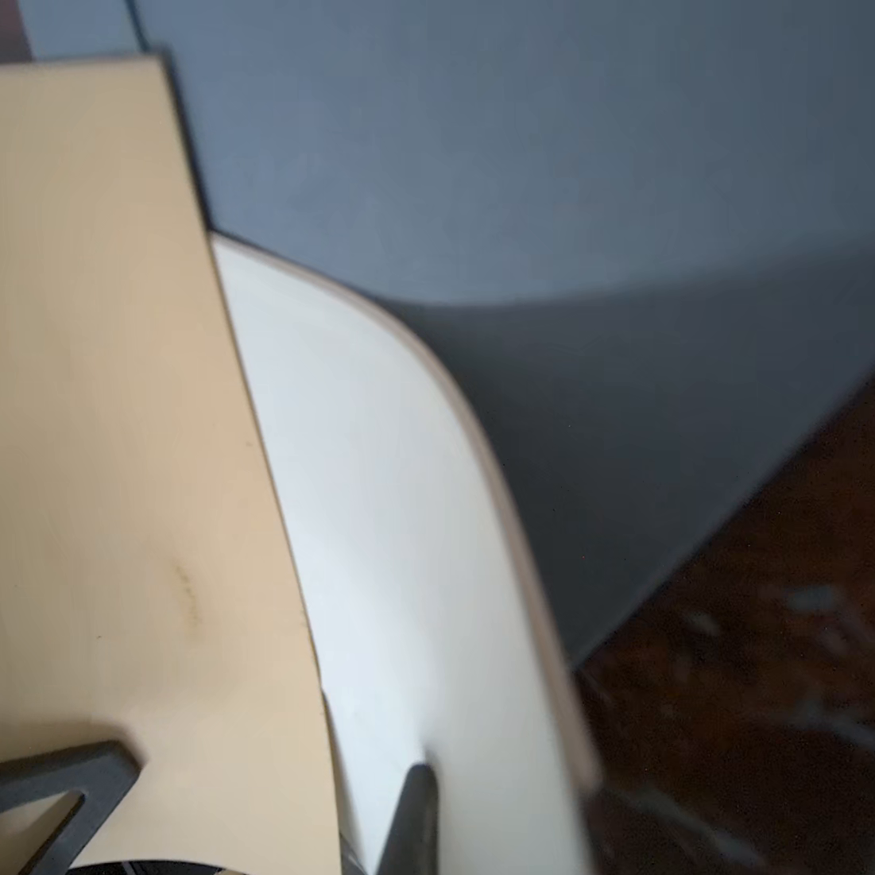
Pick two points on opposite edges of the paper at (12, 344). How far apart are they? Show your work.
Actual span ~ 17.9 cm
Edge pixels: (11, 66), (14, 756)
Apparent span = sqrt((14 - 11)**2 + (756 - 66)**2) = 690 px
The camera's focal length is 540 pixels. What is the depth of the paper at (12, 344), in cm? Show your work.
Distance from the camera = focal length * actual span / apparent span = 540 * 17.9 / 690 = 14.0 cm
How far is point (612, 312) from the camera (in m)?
0.04
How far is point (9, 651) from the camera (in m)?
0.16
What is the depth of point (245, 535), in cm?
11.0
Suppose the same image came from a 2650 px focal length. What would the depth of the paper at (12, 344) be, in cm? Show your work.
Distance from the camera = focal length * actual span / apparent span = 2650 * 17.9 / 690 = 68.7 cm
